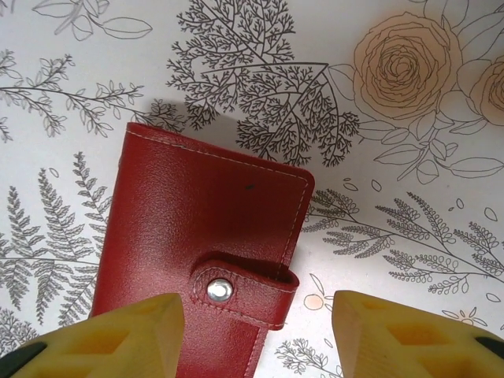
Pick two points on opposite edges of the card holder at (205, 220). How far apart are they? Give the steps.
True span ≈ 7.7 cm
Edge pixels: (105, 239), (296, 278)
Apparent span = sqrt((296 - 105)^2 + (278 - 239)^2) = 195 px
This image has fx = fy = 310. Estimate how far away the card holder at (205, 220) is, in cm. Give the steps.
Depth = focal length * true span / apparent span = 310 * 7.7 / 195 = 12.2 cm
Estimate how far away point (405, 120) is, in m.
0.121
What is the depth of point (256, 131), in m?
0.126
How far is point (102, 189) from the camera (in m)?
0.136
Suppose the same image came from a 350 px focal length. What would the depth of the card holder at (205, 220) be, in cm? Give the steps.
Depth = focal length * true span / apparent span = 350 * 7.7 / 195 = 13.8 cm
